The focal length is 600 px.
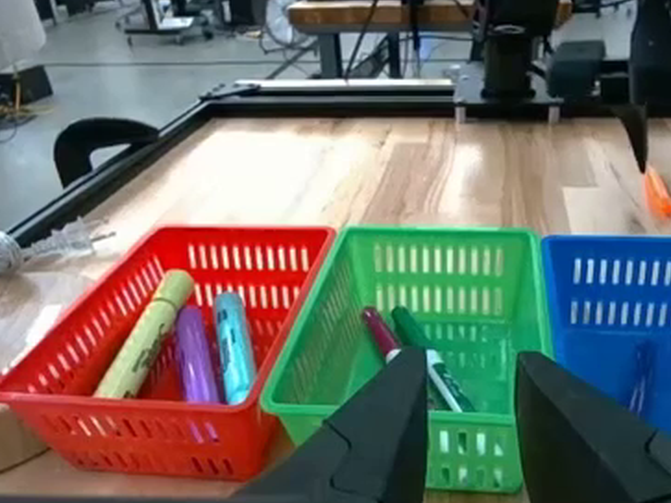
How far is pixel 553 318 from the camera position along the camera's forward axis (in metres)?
0.253

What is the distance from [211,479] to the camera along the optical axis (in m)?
0.274

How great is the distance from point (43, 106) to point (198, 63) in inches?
35.57

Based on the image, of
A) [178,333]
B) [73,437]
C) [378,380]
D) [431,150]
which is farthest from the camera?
[431,150]

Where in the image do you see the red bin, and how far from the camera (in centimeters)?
(174, 339), 34.7 centimeters

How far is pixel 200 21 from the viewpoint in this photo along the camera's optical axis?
13.375 ft

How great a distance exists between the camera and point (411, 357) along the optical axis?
10.0cm

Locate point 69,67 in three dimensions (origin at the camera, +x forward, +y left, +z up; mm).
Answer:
(3965, 1597, 1116)

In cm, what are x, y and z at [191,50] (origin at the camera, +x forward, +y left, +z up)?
(409.2, 90.9, 129.0)

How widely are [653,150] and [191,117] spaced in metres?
0.526

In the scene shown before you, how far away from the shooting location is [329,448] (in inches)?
2.66

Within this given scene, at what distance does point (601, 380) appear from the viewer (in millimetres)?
295

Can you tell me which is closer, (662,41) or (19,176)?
(662,41)

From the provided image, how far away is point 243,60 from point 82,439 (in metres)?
3.762

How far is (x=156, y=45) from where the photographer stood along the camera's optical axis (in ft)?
13.372

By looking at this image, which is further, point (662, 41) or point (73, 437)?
point (662, 41)

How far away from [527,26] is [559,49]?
210 millimetres

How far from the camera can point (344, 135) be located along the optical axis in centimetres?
69.3
